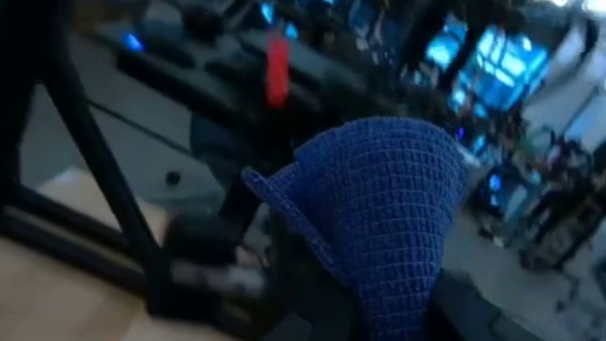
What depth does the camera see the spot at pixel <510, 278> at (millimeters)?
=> 3414 mm.
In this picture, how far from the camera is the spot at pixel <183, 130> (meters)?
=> 2.775 m.
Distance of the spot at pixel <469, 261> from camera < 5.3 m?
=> Yes.
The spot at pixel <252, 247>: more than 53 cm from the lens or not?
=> No.
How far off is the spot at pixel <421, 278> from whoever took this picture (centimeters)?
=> 8.2 cm.
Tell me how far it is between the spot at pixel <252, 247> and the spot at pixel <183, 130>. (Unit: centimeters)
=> 264.2 cm.
